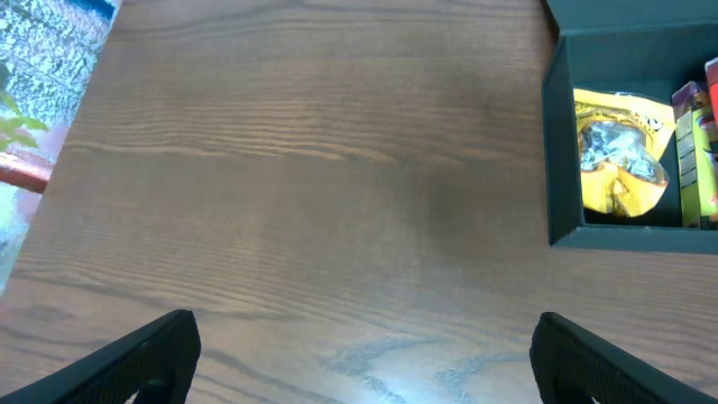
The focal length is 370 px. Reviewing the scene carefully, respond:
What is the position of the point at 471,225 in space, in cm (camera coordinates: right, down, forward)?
(11.2, 2.3, 37.1)

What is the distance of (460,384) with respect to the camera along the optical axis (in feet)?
1.08

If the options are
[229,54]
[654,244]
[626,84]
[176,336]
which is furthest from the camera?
[229,54]

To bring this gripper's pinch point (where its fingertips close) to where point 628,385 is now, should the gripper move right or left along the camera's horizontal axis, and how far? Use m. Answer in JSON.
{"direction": "right", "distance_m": 0.046}

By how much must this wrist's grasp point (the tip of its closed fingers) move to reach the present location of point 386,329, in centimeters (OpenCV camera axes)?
(2.5, 9.2, 26.5)

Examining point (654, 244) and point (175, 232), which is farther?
point (175, 232)

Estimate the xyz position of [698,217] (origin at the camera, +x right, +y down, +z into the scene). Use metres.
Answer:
(0.280, 0.013, 0.300)

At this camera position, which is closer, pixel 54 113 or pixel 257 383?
pixel 257 383

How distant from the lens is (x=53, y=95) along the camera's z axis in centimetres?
56.2

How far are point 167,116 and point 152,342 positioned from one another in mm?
521

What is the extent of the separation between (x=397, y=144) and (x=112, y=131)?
427 mm

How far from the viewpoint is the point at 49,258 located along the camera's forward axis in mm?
488

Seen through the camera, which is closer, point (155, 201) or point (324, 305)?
point (324, 305)

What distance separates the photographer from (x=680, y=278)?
31.5 cm

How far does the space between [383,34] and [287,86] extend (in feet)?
0.47

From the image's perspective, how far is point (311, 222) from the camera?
1.357 feet

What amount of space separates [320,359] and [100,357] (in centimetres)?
32.6

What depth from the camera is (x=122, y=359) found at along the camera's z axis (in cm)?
6.8

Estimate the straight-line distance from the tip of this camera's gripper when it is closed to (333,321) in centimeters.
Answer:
29.4

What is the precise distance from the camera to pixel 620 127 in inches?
12.41

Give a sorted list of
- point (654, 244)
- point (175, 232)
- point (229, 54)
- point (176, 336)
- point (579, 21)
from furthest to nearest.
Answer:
1. point (229, 54)
2. point (175, 232)
3. point (579, 21)
4. point (654, 244)
5. point (176, 336)

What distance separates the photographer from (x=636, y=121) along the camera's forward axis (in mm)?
337

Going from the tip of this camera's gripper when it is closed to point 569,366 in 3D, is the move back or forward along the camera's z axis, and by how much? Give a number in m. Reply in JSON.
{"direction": "back", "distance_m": 0.017}

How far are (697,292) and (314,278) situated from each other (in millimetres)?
349

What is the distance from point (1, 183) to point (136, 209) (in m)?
0.23

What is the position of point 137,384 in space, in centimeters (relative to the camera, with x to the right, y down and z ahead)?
(-4.5, 3.6, 7.2)

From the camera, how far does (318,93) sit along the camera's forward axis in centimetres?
46.6
